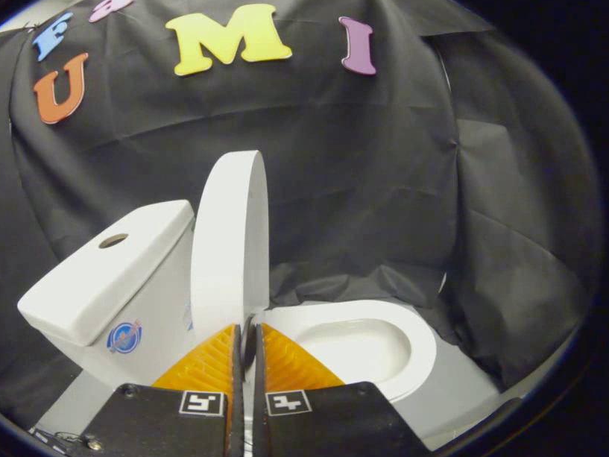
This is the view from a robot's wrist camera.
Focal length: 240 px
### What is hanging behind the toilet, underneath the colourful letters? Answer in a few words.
A black cloth

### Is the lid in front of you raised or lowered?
The lid is raised.

### Check whether the tank located at (117, 280) lies at a greater depth than the point at (274, 369). Reply YES or NO.
YES

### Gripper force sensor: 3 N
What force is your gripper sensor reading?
The gripper force sensor reads 3 N.

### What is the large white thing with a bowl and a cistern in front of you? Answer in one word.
Toilet

